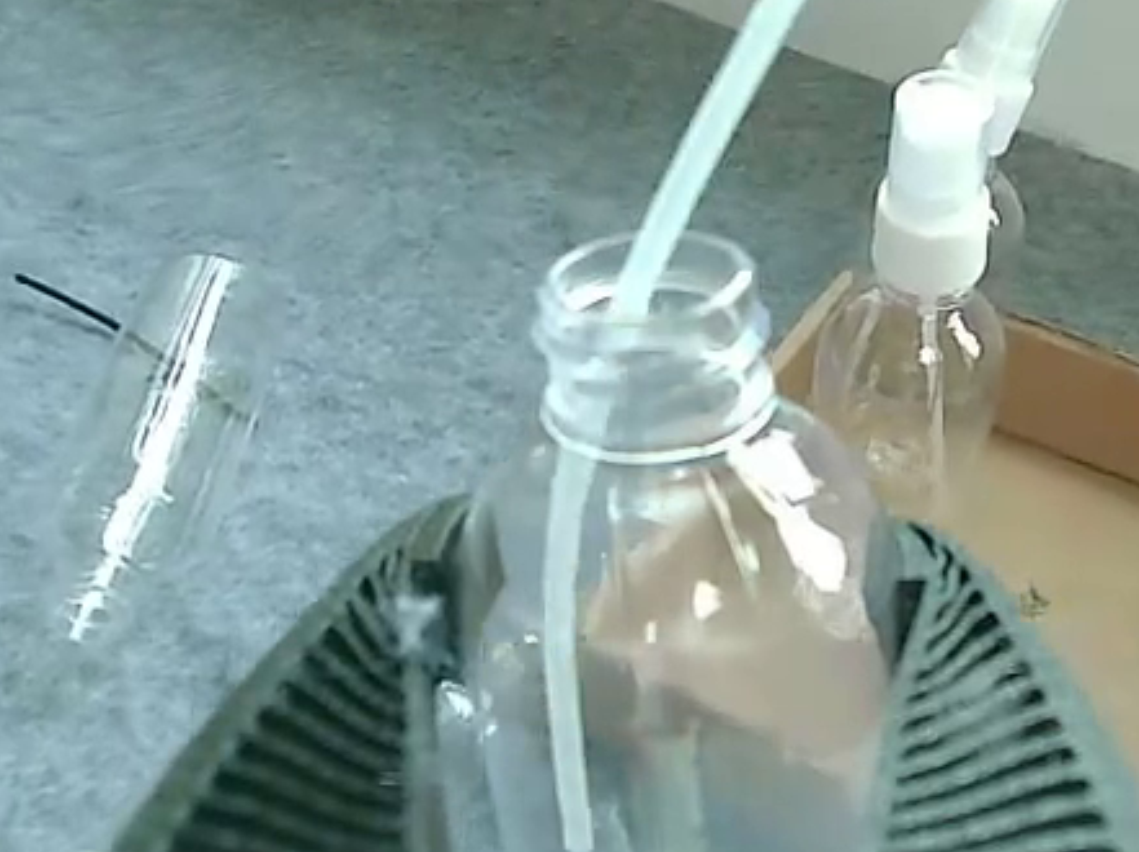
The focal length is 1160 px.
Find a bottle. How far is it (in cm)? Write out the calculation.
Position in the image: (727, 641)
Endpoints: (463, 583), (863, 583)
Size in pixels = 863 - 463 = 400 px
Actual size ≈ 3.8 cm
Distance = focal length × actual size / size in pixels = 1160 × 3.8 / 400 = 11.0 cm
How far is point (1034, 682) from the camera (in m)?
0.097
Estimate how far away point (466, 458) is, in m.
0.333
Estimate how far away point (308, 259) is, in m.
0.404
